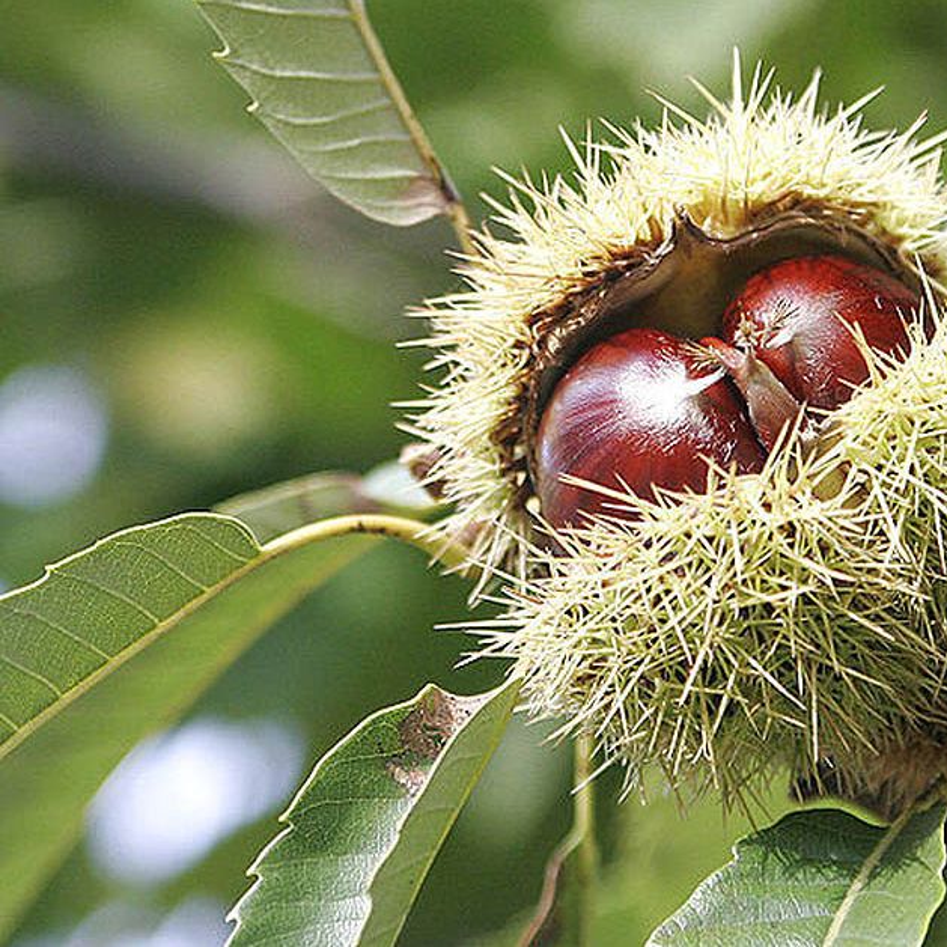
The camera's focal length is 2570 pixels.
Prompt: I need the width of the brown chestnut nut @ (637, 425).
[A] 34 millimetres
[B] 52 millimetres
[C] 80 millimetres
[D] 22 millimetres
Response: [D] 22 millimetres

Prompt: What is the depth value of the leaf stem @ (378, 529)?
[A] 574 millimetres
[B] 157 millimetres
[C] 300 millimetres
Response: [C] 300 millimetres

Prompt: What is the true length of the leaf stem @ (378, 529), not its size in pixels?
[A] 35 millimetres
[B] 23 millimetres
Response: [B] 23 millimetres

